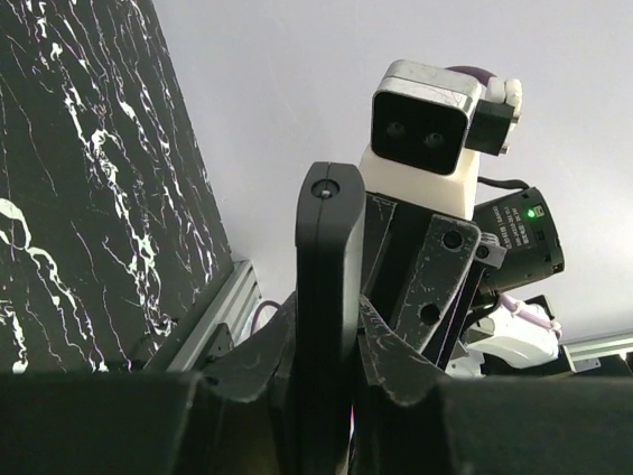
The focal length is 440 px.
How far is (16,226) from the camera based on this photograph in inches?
11.81

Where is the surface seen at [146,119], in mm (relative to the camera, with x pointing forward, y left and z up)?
(521, 200, 139)

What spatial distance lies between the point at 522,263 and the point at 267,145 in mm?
543

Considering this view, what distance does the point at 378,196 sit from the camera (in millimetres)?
212

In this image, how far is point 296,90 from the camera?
0.701 m

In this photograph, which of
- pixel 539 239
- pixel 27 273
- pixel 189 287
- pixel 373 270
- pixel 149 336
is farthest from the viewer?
pixel 189 287

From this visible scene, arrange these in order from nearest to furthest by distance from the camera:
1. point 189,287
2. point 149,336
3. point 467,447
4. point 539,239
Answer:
point 467,447 < point 539,239 < point 149,336 < point 189,287

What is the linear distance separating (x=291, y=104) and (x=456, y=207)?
552 millimetres

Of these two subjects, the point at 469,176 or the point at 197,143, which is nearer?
the point at 469,176

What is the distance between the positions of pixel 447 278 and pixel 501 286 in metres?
0.109

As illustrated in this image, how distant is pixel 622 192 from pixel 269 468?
83.1cm

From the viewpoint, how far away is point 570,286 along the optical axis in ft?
2.518

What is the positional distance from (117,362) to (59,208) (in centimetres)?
13.4

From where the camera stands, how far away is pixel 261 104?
711mm

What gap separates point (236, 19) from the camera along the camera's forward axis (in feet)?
2.211

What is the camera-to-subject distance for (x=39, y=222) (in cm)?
32.1

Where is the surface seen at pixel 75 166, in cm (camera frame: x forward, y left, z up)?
(37.4, 20.2, 6.0)

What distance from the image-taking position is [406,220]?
19.5 cm

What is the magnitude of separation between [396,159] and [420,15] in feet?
1.814

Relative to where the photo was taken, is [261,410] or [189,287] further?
[189,287]

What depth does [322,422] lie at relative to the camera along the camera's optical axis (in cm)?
9.8

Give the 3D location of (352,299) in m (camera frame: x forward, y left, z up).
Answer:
(0.090, -0.007, -0.013)

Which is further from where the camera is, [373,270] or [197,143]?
[197,143]
